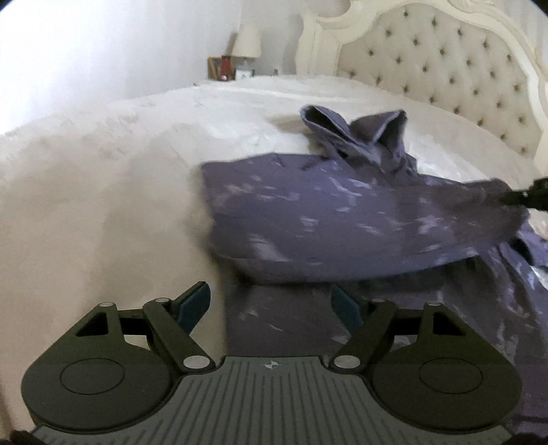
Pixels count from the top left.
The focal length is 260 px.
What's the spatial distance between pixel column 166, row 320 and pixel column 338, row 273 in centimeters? 12.5
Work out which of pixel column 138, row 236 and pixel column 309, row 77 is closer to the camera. pixel column 138, row 236
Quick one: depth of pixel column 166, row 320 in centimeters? 8.1
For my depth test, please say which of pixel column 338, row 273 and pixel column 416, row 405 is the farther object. pixel column 338, row 273
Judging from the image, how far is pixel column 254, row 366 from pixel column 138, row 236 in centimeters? 18.4
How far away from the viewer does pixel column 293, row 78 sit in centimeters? 103.1
